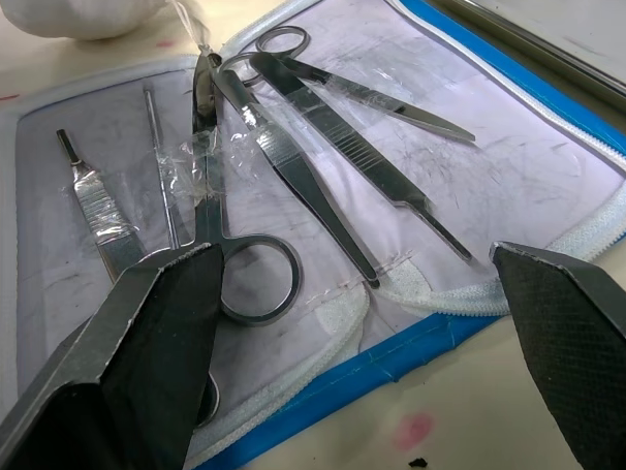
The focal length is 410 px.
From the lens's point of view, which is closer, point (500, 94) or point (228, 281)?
point (228, 281)

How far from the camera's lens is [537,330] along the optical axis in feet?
0.263

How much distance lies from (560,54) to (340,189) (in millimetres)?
104

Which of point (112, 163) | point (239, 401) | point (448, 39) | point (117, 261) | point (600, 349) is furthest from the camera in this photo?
point (448, 39)

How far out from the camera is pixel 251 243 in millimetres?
113

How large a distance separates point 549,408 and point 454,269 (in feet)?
0.120

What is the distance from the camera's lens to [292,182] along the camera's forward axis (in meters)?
0.125

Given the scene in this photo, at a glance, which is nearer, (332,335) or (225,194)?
(332,335)

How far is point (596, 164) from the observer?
0.379ft

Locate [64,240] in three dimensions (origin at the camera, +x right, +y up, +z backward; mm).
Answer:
(-71, -1, -115)

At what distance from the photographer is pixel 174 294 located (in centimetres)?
7.4

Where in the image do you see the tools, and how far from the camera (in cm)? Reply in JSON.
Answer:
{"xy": [291, 161], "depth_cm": 12.9}

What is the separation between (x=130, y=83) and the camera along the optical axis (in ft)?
0.549

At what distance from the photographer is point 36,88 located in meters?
0.175

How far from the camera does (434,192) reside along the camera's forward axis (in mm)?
118

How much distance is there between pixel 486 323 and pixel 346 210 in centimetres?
4.7

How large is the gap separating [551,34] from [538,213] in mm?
97

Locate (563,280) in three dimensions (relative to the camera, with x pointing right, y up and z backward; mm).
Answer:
(45, -8, -72)
